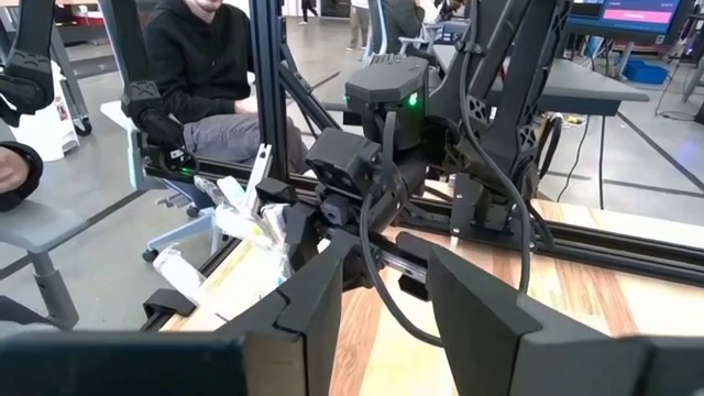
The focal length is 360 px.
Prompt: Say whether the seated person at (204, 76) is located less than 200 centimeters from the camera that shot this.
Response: yes

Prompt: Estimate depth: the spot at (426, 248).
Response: About 0.251 meters.

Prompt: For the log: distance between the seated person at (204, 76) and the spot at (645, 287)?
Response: Roughly 1.406 meters in a straight line.

